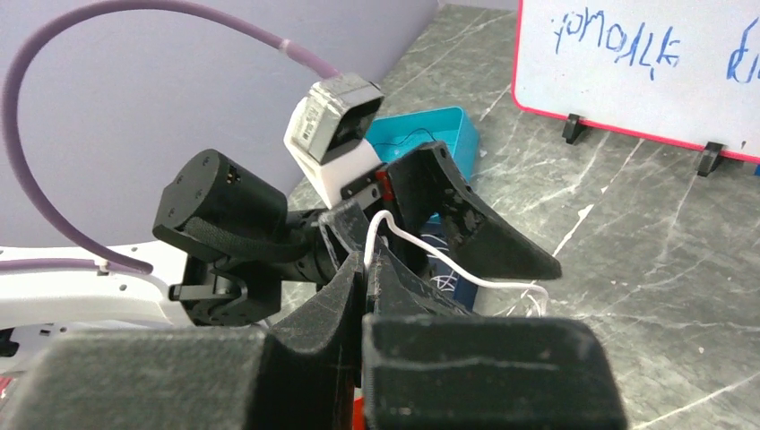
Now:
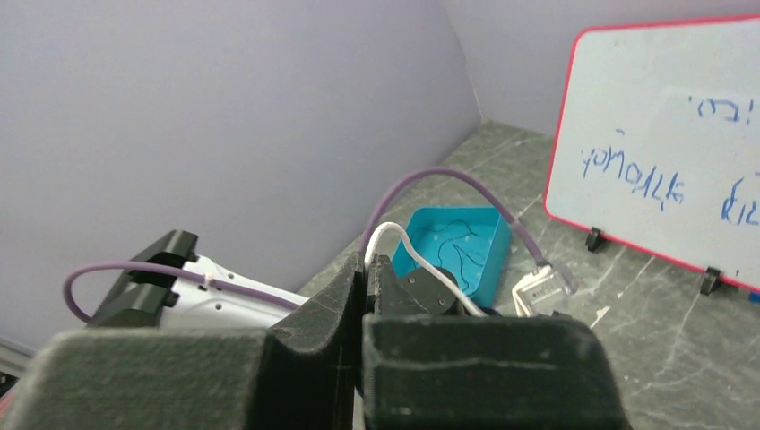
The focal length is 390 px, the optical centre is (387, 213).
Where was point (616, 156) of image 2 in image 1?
[594, 18]
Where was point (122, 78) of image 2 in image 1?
out of view
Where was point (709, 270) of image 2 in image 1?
[709, 145]
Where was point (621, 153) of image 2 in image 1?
[600, 14]
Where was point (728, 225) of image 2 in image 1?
[734, 85]
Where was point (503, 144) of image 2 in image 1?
[464, 30]
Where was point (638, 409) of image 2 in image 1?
[627, 315]
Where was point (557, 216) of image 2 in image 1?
[529, 106]
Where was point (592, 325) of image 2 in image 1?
[574, 228]
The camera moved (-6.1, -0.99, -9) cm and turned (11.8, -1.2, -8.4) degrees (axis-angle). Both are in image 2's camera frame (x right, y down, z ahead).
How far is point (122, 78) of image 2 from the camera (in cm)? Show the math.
In image 1: out of view, so can't triangulate
Depth by eye ≈ 58.7 cm
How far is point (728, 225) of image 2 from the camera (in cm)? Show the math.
In image 1: (734, 85)
Lens distortion: small
With the camera's turn undone = (734, 85) rotated by (-11.8, 1.2, 8.4) degrees = (747, 219)
Parallax in x = 747 - 728 = 19 px
Pixels from centre = 747 - 387 = 360 px
Depth = (focal length × move right - pixels from centre × move ahead) / parallax = (390 × (-6.1) - 360 × (-9)) / 19 = (-2379 - (-3240)) / 19 = 861 / 19 = 45.3 cm
